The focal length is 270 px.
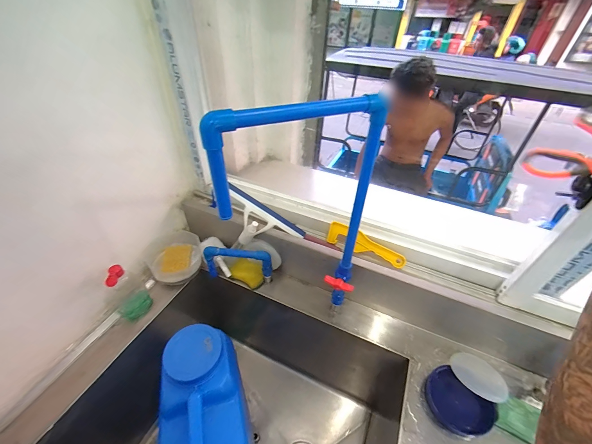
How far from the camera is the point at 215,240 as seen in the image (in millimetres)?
816

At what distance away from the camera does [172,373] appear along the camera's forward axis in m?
0.542

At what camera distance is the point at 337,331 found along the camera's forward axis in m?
1.160

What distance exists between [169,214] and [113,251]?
18.0cm

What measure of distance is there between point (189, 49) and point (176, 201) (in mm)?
410

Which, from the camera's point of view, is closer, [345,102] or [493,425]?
[345,102]

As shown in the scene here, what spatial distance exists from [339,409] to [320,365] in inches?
10.85

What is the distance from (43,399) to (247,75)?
0.943 m

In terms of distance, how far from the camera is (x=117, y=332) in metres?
0.649

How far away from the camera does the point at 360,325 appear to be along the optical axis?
0.688 metres

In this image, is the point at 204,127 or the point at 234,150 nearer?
the point at 204,127

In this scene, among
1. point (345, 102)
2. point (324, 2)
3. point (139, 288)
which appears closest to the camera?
point (345, 102)

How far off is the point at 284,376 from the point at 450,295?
0.678 meters

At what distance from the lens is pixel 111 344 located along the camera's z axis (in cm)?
62.6

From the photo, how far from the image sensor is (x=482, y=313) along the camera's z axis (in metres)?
0.648

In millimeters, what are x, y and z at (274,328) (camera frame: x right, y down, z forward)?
(-90, 443, 1126)

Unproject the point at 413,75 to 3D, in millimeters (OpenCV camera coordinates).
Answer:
(600, -748, 1379)

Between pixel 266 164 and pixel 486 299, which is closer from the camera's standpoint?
pixel 486 299

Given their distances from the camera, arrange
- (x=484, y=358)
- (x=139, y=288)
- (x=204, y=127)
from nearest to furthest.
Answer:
(x=204, y=127) → (x=484, y=358) → (x=139, y=288)

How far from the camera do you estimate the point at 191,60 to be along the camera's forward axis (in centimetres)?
64.0

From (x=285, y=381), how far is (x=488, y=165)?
219.4 cm

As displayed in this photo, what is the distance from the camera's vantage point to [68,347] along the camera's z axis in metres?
0.585

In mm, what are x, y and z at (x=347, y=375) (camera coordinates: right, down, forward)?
(214, 639, 1126)
